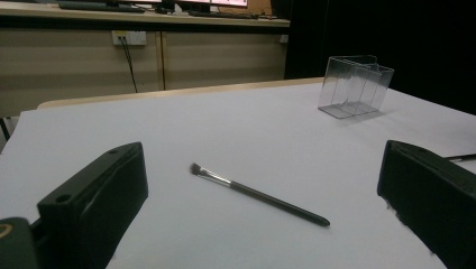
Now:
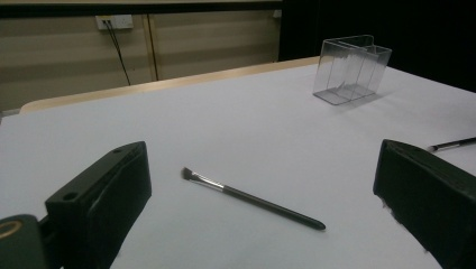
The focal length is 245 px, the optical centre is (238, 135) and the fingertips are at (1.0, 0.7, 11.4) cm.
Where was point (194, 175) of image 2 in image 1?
[203, 170]
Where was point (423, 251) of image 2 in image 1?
[429, 253]
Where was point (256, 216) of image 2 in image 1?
[262, 211]
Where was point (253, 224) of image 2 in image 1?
[259, 218]
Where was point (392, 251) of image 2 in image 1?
[396, 249]
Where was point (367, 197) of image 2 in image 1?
[371, 200]
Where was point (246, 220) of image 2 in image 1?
[252, 213]
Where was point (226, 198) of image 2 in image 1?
[233, 194]
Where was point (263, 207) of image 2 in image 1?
[269, 203]
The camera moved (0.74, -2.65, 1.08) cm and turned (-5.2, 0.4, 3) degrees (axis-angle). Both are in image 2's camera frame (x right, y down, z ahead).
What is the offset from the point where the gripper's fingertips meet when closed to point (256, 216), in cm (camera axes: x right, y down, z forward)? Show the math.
In image 1: (262, 211)
Lens distortion: small
Corrected for the turn = (262, 211) rotated by (5.2, -0.4, -3) degrees = (263, 186)
Shift in y = 186 - 216 = -30 px
Pixels from centre = 186 - 135 = 51 px
Depth = (focal length * move down - pixels from centre * move ahead) / shift = (245 * (-2.65) - 51 * 1.08) / (-30) = (-649.25 - 55.08) / (-30) = -704.33 / (-30) = 23.5 cm
Right of the camera = (x - centre x) * depth / focal length = (256 - 238) * 23.5 / 245 = 1.7 cm
Down from the camera = (y - centre y) * depth / focal length = (216 - 135) * 23.5 / 245 = 7.8 cm
Offset = (right, down, depth) - fingertips = (1.7, 7.8, 23.5) - (1.0, 0.7, 11.4) = (0.7, 7.1, 12.1) cm
Would the fingertips close on that exact spot? no
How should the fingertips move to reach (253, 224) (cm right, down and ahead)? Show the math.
In image 1: (259, 218)
Lens distortion: small
Corrected for the turn = (259, 218) rotated by (5.2, -0.4, -3) degrees = (260, 193)
Shift in y = 193 - 224 = -31 px
Pixels from centre = 193 - 135 = 58 px
Depth = (focal length * move down - pixels from centre * move ahead) / shift = (245 * (-2.65) - 58 * 1.08) / (-31) = (-649.25 - 62.64) / (-31) = -711.89 / (-31) = 23.0 cm
Right of the camera = (x - centre x) * depth / focal length = (253 - 238) * 23.0 / 245 = 1.4 cm
Down from the camera = (y - centre y) * depth / focal length = (224 - 135) * 23.0 / 245 = 8.4 cm
Offset = (right, down, depth) - fingertips = (1.4, 8.4, 23.0) - (1.0, 0.7, 11.4) = (0.4, 7.7, 11.6) cm
Would the fingertips close on that exact spot? no
